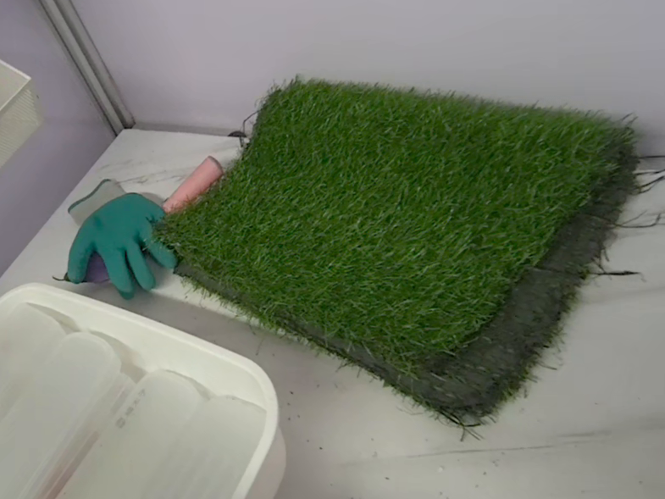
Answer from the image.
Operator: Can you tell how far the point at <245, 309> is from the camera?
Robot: It's roughly 0.518 meters from the lens.
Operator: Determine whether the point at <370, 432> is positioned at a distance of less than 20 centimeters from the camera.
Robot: No
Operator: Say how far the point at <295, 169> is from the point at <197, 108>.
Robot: Best guess: 0.244 meters.
